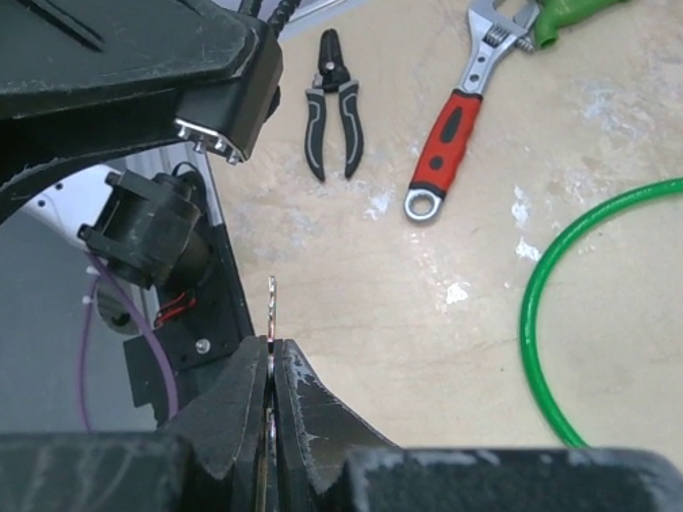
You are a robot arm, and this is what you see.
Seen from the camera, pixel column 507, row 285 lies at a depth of 50.4 centimetres.
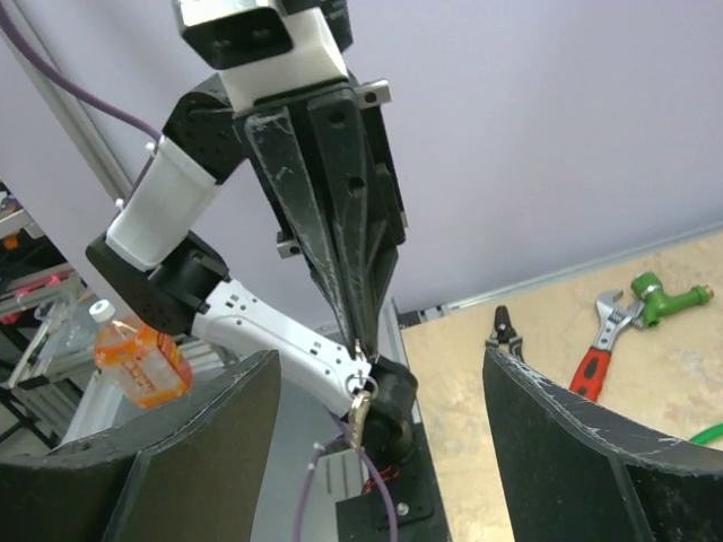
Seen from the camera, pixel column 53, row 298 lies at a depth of 131.4 centimetres.
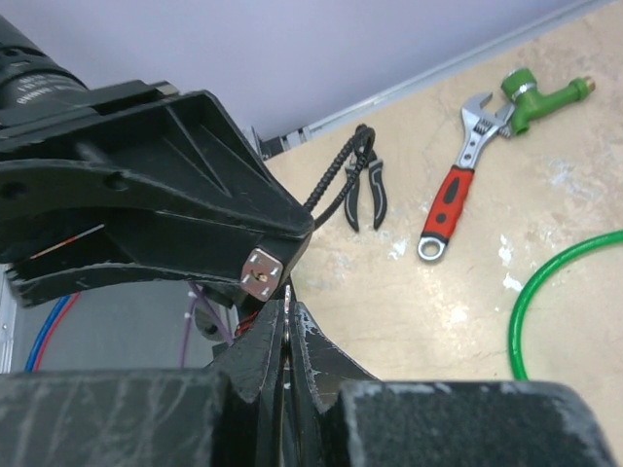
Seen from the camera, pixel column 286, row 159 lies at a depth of 67.3 centimetres.
